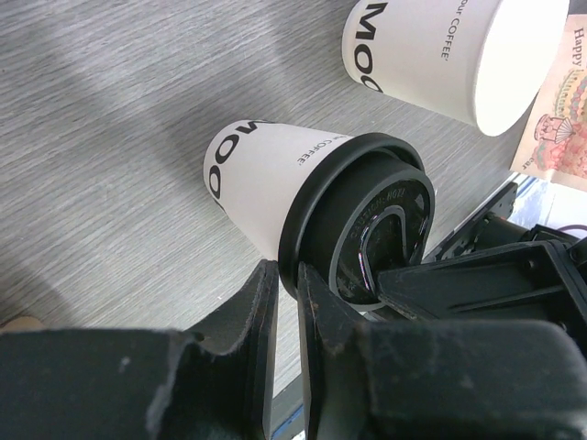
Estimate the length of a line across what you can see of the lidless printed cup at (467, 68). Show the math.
Real span ≈ 12.6 cm
Opposite edges: (345, 68), (549, 68)
Span in pixels = 549 - 345 = 204 px
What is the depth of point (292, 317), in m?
0.35
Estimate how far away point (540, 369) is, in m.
0.03
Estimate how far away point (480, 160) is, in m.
0.47
